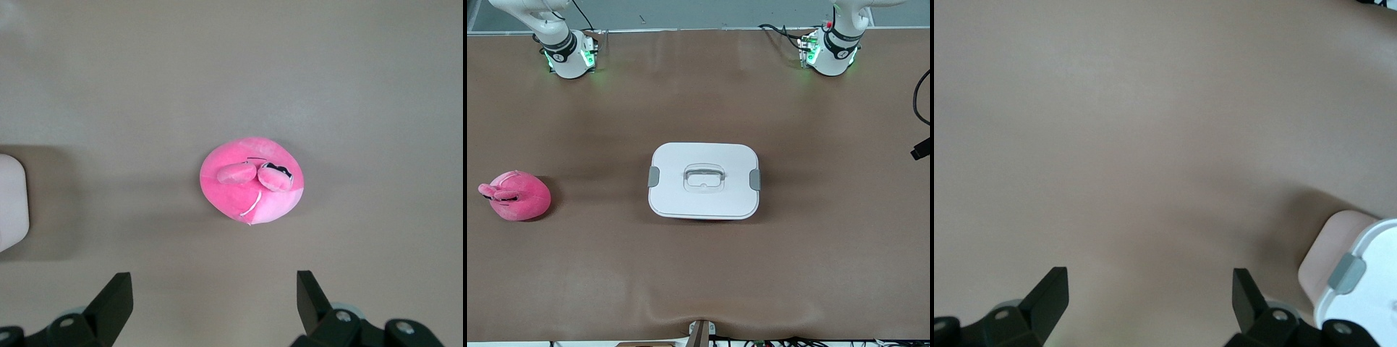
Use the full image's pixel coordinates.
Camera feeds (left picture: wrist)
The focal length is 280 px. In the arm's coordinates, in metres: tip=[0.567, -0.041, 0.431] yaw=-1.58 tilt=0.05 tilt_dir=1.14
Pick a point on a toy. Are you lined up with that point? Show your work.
Toy: pixel (251, 179)
Where the gripper would land: (233, 194)
Error right in the image ≈ 0.029 m
Error up in the image ≈ 0.028 m
Image right, in the arm's axes = (cos(yaw), sin(yaw)) = (cos(-1.58), sin(-1.58)) = (-0.009, -1.000)
Image up, in the arm's axes = (-sin(yaw), cos(yaw)) = (1.000, -0.009)
Move = error right × image right + error up × image up = 0.029 × (-0.009, -1.000) + 0.028 × (1.000, -0.009) = (0.028, -0.029) m
Goal = tip + move = (0.567, -0.041) + (0.028, -0.029) = (0.595, -0.070) m
Distance to move = √(0.028² + (-0.029)²) = 0.040 m
Lined up (within 0.02 m)? 0.040 ≥ 0.02, so no
